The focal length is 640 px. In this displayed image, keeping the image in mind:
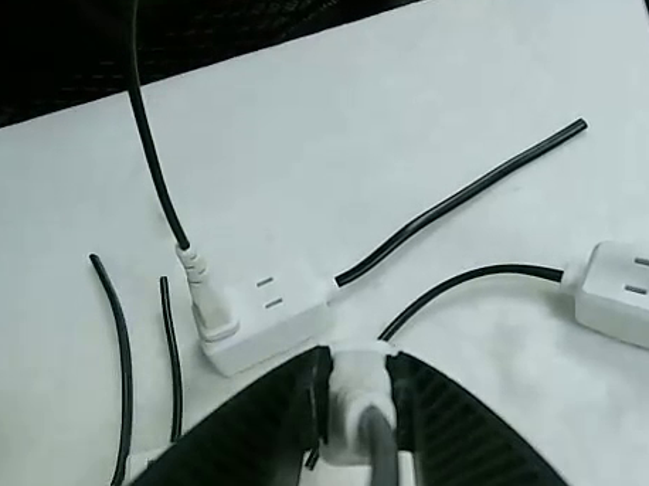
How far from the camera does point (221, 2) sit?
699 mm

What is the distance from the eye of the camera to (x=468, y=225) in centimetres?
26.6

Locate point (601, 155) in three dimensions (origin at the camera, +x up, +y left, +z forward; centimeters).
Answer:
(3.8, -11.9, 27.2)

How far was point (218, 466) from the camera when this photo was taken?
0.318 feet

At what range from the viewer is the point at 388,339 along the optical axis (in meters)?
0.241

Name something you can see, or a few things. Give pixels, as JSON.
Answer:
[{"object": "white plug", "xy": [357, 387]}]

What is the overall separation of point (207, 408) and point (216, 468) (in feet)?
0.507

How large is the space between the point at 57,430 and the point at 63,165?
0.164 metres

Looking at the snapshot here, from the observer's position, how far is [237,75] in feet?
1.239

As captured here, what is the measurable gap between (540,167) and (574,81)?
5.7 cm

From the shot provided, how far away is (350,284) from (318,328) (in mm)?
24

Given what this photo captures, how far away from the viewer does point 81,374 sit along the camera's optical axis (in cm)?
27.4

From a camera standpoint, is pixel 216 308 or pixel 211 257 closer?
pixel 216 308

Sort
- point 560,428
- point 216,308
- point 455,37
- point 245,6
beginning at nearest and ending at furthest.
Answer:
point 560,428
point 216,308
point 455,37
point 245,6

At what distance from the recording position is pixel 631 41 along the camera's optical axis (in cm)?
31.1

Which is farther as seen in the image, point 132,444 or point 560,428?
point 132,444

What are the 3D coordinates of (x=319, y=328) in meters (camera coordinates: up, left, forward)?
(-0.033, 0.002, 0.252)

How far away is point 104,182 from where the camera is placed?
0.349 metres
